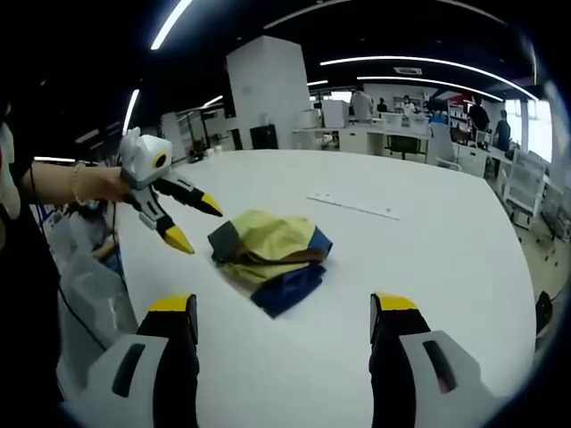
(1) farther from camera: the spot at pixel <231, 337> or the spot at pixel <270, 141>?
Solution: The spot at pixel <270, 141>
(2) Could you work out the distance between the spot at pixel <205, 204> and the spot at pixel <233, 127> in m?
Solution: Approximately 3.689 m
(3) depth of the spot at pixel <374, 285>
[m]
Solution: Approximately 0.275 m
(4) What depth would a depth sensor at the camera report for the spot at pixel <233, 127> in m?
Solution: Approximately 3.440 m
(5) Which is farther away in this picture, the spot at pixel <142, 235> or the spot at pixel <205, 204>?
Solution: The spot at pixel <142, 235>
